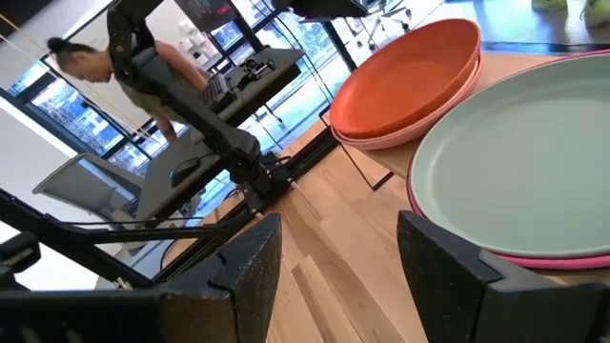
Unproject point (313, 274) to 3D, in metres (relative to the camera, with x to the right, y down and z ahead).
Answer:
(0.003, 0.171, 0.506)

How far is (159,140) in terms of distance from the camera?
3.085m

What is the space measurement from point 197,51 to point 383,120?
9.739ft

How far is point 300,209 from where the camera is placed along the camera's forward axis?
2.132 feet

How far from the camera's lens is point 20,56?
8.779 feet

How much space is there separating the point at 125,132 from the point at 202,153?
2497 mm

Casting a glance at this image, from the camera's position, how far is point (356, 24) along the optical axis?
3278 mm

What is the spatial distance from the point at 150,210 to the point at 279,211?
21.34 inches

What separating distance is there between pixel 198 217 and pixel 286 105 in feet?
8.741

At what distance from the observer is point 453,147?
29.1cm

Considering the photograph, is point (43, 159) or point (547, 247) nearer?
point (547, 247)

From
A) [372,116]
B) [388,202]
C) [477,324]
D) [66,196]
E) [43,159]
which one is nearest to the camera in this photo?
[477,324]

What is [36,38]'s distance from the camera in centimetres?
265.2

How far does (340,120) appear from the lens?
409mm

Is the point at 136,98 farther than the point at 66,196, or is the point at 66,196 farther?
the point at 66,196

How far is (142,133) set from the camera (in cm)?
301.1

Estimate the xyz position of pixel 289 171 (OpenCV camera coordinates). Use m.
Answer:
(-0.054, 0.000, 0.750)

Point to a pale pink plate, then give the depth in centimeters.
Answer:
(418, 133), 32.5 centimeters
